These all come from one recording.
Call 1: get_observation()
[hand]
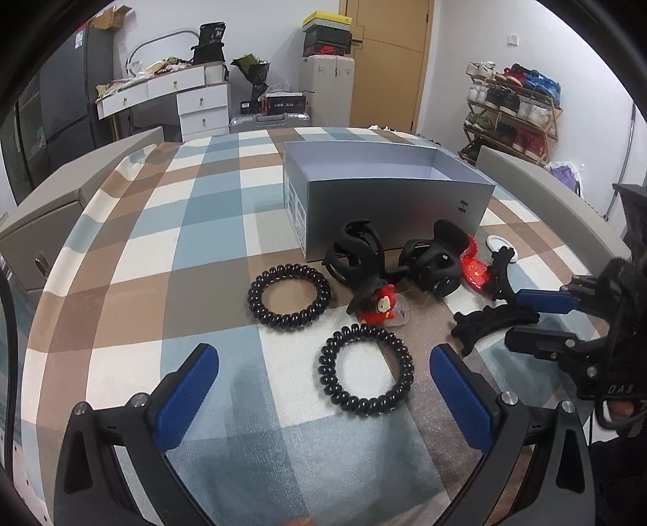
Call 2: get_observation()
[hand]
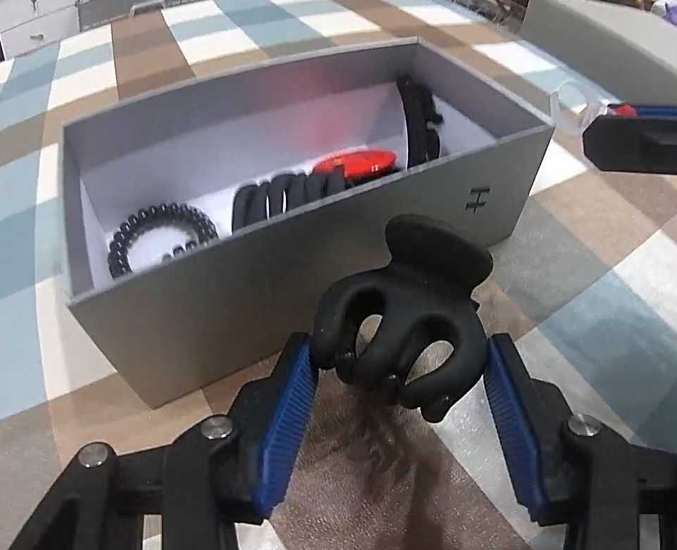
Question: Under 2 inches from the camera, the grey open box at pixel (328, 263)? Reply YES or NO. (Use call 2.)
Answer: NO

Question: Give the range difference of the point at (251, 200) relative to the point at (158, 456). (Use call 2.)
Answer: approx. 2.6 inches

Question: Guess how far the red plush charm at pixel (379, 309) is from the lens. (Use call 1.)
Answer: approx. 5.3 inches

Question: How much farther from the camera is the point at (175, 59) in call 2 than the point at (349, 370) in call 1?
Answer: 7.6 inches

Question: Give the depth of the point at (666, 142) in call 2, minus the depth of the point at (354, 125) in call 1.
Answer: -72.8 inches

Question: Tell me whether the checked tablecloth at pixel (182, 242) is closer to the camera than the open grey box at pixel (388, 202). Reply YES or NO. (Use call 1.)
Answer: NO

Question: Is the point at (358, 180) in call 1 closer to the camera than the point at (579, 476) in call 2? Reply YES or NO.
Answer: NO

